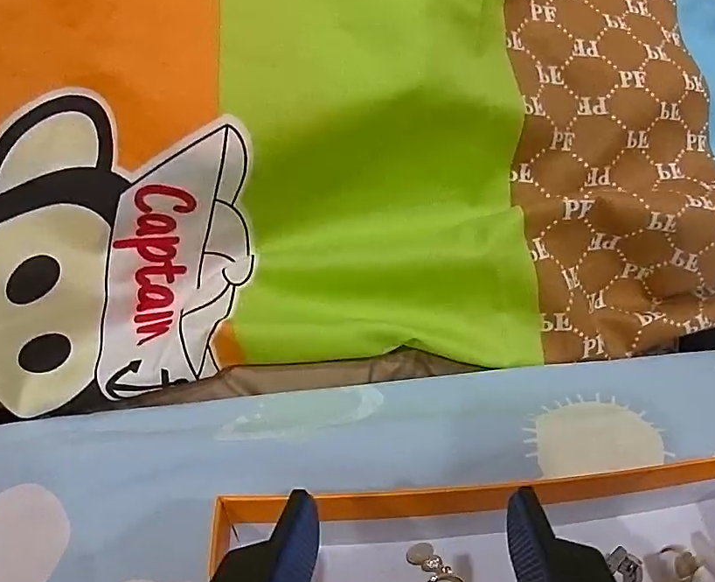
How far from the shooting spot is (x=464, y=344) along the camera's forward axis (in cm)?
25.0

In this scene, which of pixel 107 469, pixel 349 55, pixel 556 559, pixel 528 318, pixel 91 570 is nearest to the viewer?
pixel 556 559

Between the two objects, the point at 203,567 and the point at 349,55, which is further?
the point at 349,55

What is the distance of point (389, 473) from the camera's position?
195 millimetres

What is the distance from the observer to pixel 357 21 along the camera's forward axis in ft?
0.742

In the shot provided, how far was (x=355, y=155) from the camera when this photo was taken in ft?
0.794

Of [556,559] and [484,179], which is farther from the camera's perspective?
[484,179]

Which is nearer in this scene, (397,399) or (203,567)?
(203,567)

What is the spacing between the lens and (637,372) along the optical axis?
0.245 m

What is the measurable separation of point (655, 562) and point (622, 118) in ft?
0.765

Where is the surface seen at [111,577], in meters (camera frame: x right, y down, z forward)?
(-0.089, 0.095, 0.154)

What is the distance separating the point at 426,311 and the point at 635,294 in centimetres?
12.6

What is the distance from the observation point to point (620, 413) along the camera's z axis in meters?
0.220

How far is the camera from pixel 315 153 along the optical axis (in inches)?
9.30

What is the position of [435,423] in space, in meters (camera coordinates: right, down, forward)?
(0.032, 0.054, 0.216)

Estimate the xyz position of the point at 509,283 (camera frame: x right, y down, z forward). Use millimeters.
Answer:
(72, -5, 251)

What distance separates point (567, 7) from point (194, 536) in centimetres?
32.4

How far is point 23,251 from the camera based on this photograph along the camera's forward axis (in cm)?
20.5

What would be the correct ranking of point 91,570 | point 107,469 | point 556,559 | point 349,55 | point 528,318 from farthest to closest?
point 528,318
point 349,55
point 107,469
point 91,570
point 556,559

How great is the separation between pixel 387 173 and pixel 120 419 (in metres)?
0.165

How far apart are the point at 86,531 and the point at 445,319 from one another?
0.182m

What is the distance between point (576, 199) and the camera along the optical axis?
252 millimetres

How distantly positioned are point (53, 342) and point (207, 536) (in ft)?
0.392
